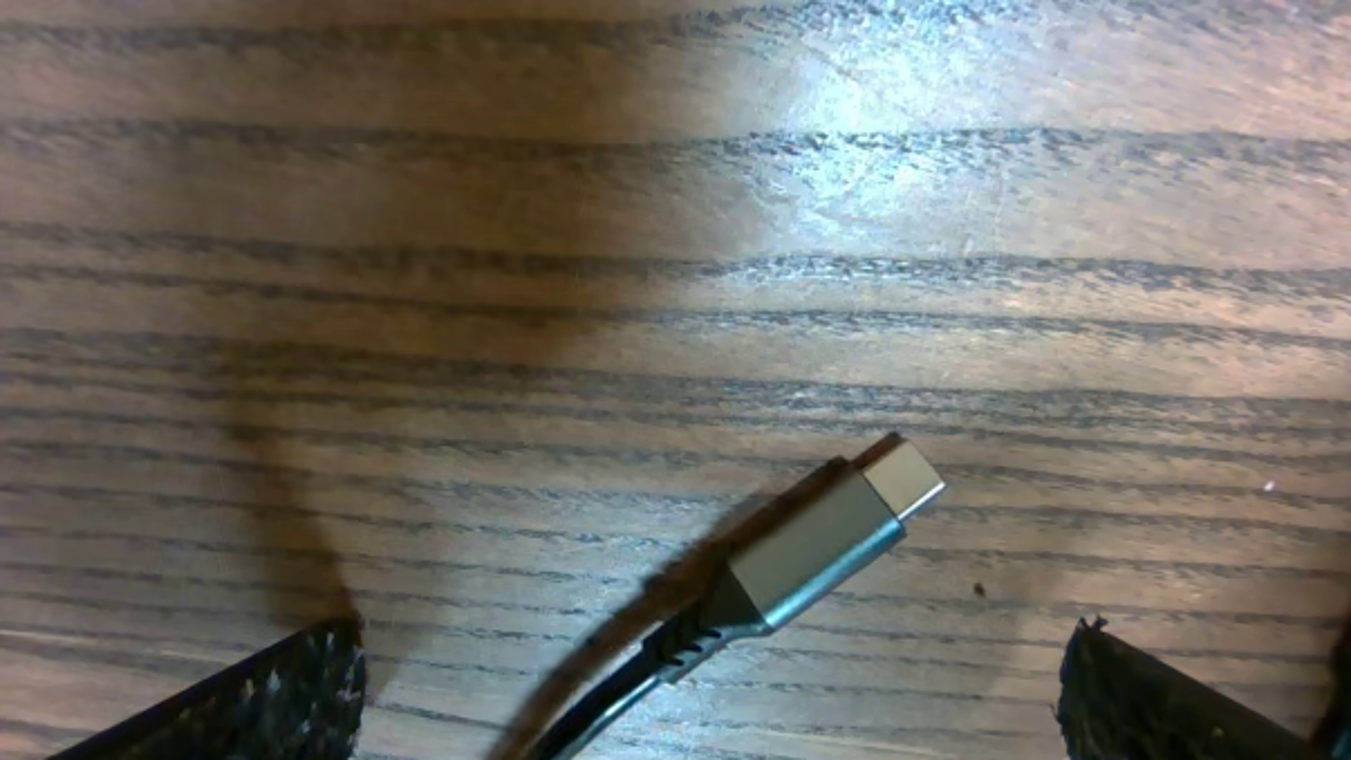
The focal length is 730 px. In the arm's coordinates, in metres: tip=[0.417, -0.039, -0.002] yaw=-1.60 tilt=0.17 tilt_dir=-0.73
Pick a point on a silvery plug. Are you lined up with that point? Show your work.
Silvery plug: at (830, 541)
Where the gripper would land: (710, 647)
Error right in the picture ≈ 0.016 m
Error up in the picture ≈ 0.015 m
Picture right, in the arm's axes = (cos(yaw), sin(yaw)) = (cos(-1.60), sin(-1.60)) = (-0.029, -1.000)
Picture up, in the arm's axes = (-sin(yaw), cos(yaw)) = (1.000, -0.029)
Move = error right * picture right + error up * picture up = 0.016 * (-0.029, -1.000) + 0.015 * (1.000, -0.029) = (0.015, -0.016) m
New position = tip + move = (0.417, -0.039) + (0.015, -0.016) = (0.432, -0.055) m
Distance to move = sqrt(0.015^2 + (-0.016)^2) = 0.022 m
Lined up (within 0.02 m)? 0.022 >= 0.02, so no
